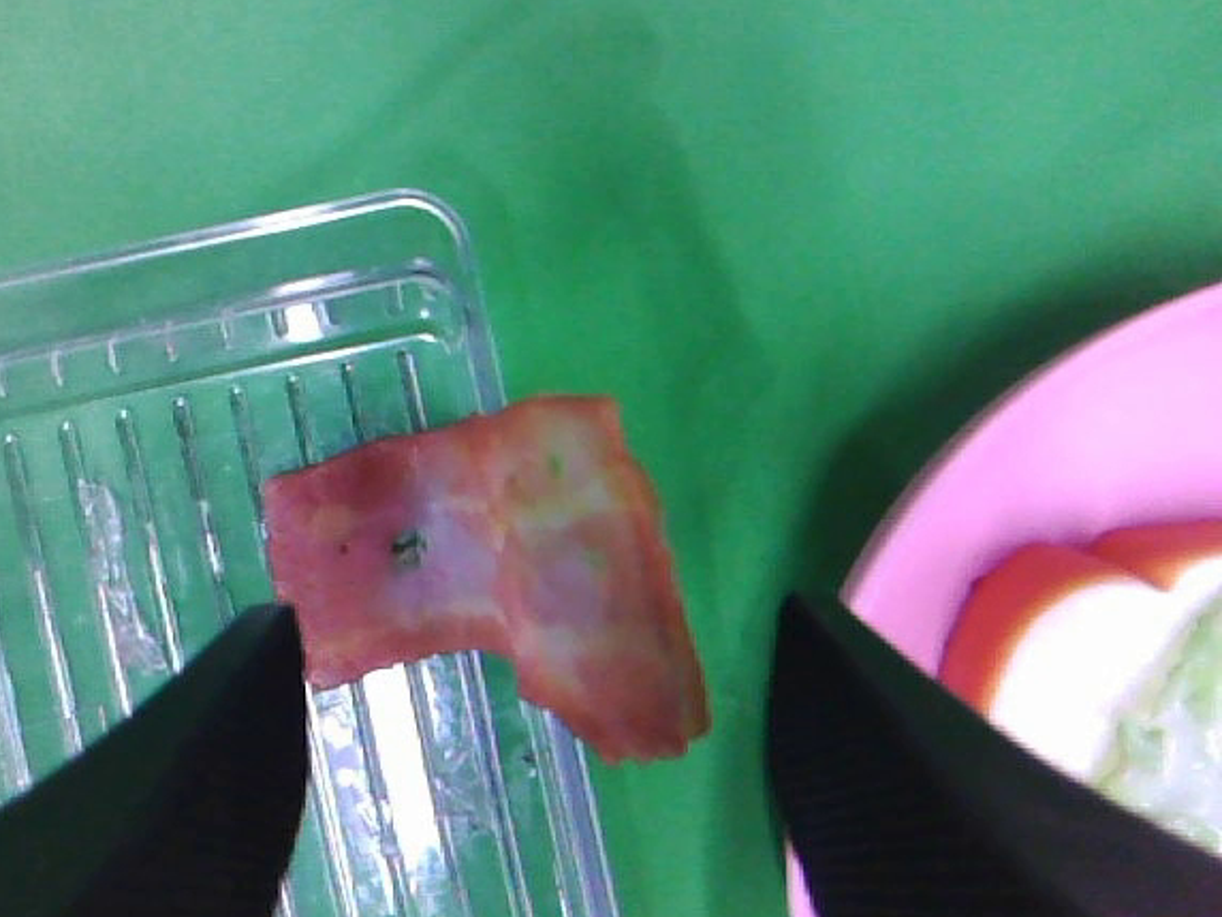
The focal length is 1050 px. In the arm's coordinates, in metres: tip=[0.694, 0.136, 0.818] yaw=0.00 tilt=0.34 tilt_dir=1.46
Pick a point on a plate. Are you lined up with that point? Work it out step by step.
Plate: at (1105, 443)
Where the gripper would land: (526, 643)
Error right in the picture ≈ 0.113 m
Error up in the picture ≈ 0.022 m
Picture right, in the arm's axes = (cos(yaw), sin(yaw)) = (cos(0.00), sin(0.00)) = (1.000, 0.000)
Picture up, in the arm's axes = (-sin(yaw), cos(yaw)) = (0.000, 1.000)
Move = error right × picture right + error up × picture up = 0.113 × (1.000, 0.000) + 0.022 × (0.000, 1.000) = (0.113, 0.022) m
Target = tip + move = (0.694, 0.136) + (0.113, 0.022) = (0.807, 0.158) m
Distance to move = √(0.113² + 0.022²) = 0.115 m
Lined up (within 0.02 m)? 0.115 ≥ 0.02, so no
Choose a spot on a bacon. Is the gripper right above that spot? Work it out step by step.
Bacon: at (436, 573)
Where the gripper would land: (526, 643)
Error right in the picture ≈ -0.014 m
Error up in the picture ≈ -0.006 m, ignoring height (the point only appears above the landing spot because of the viewpoint)
Picture right, in the arm's axes = (cos(yaw), sin(yaw)) = (cos(0.00), sin(0.00)) = (1.000, 0.000)
Picture up, in the arm's axes = (-sin(yaw), cos(yaw)) = (0.000, 1.000)
Move = error right × picture right + error up × picture up = -0.014 × (1.000, 0.000) + (-0.006) × (0.000, 1.000) = (-0.014, -0.006) m
Target = tip + move = (0.694, 0.136) + (-0.014, -0.006) = (0.680, 0.130) m
Distance to move = √((-0.014)² + (-0.006)²) = 0.015 m
Lined up (within 0.02 m)? 0.015 < 0.02, so yes
